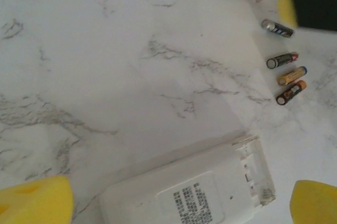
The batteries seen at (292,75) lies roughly 20.5 centimetres from the fingertips.
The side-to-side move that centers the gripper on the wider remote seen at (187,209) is 0.3 centimetres to the right.
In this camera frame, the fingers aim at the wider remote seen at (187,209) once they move down.
